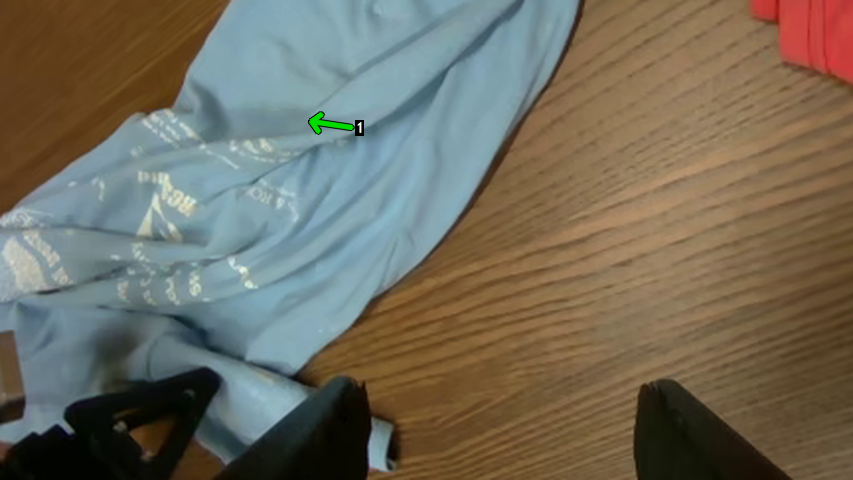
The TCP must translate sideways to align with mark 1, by 11 cm left.
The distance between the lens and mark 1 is 37 cm.
